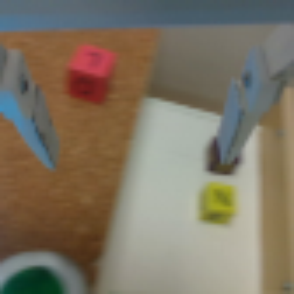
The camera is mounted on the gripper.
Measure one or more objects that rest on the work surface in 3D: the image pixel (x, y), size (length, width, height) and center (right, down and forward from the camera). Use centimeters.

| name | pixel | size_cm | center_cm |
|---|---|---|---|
| red cube | [89, 68] | [3.7, 3.5, 3.8] | [-5.2, -6.8, 35.1] |

